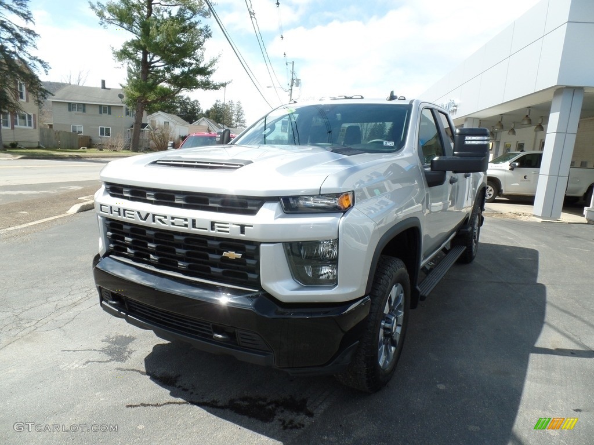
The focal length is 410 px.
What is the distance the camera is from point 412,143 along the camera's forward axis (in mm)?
3279

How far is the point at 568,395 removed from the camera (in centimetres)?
277

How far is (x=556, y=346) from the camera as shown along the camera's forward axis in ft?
11.5

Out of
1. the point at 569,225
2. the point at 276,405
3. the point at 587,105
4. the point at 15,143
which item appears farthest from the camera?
the point at 15,143

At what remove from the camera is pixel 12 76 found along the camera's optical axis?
30.0 metres

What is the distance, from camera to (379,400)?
2.62 metres

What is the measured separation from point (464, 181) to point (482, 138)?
5.71 feet

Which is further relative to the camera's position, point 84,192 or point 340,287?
point 84,192

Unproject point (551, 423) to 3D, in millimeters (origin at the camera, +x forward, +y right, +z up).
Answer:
(2475, 1521, -1199)

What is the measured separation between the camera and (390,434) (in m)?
2.31

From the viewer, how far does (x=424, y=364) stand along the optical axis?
122 inches

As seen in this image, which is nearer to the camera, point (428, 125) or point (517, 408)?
point (517, 408)

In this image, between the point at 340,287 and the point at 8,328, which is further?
the point at 8,328

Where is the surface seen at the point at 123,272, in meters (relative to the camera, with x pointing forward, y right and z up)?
(2.55, -1.06, -0.31)

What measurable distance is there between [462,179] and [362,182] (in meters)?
2.60

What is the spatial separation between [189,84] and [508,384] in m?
37.2

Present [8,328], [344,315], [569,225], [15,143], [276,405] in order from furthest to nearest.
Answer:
1. [15,143]
2. [569,225]
3. [8,328]
4. [276,405]
5. [344,315]

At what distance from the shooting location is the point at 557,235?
8547 mm

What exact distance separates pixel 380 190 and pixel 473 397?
1491 mm

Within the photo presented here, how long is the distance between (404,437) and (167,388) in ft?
4.87

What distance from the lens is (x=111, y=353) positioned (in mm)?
3088

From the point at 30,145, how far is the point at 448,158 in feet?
146

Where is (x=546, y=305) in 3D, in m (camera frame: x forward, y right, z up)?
(4.47, 2.69, -0.89)
